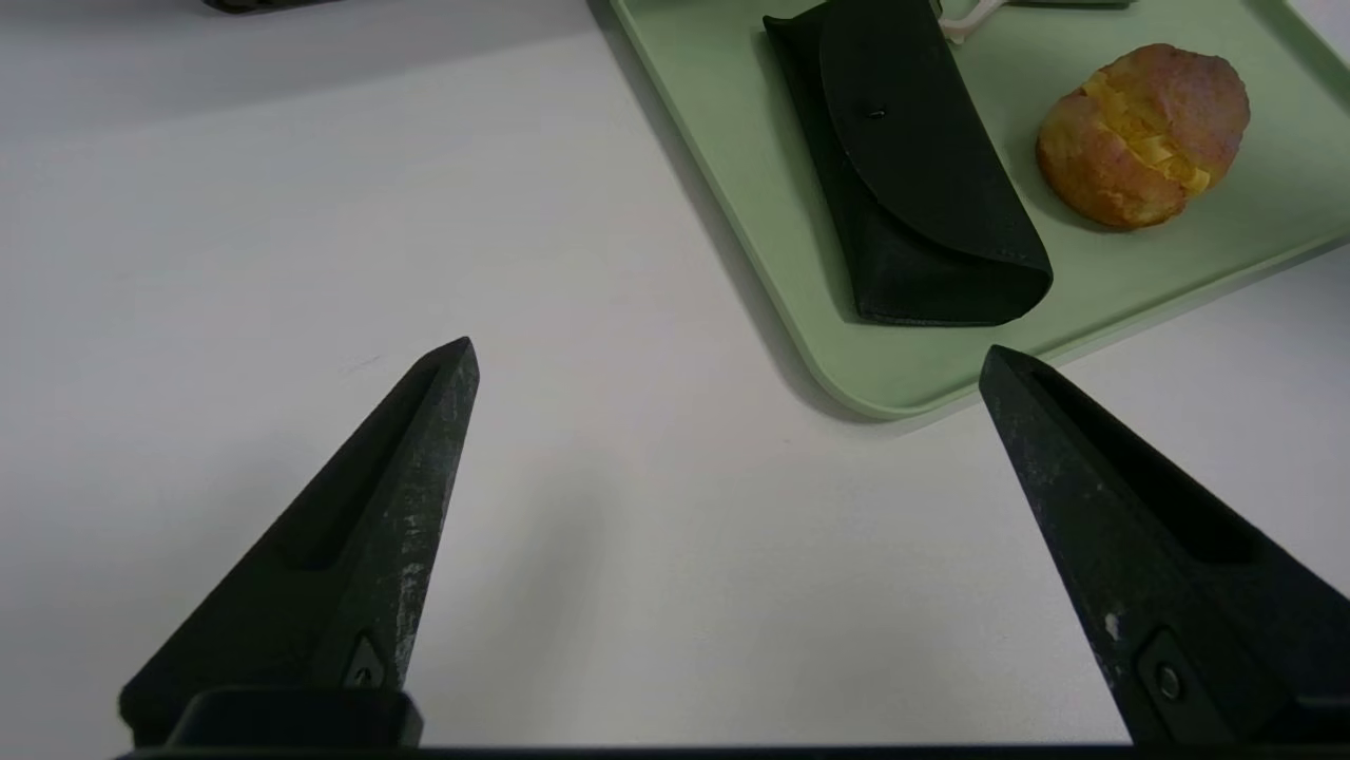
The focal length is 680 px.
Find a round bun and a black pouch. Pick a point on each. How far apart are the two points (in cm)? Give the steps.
Round bun: pixel (1143, 135), depth ≈ 27.7 cm
Black pouch: pixel (917, 190), depth ≈ 25.8 cm
Difference across the image ≈ 10.5 cm
Depth difference = 27.7 - 25.8 = 1.9 cm
Total distance = √(difference across the image² + depth difference²) = √(10.5² + 1.9²) = 10.7 cm
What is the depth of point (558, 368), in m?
0.247
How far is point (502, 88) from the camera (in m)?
0.294
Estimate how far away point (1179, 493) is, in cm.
8.5
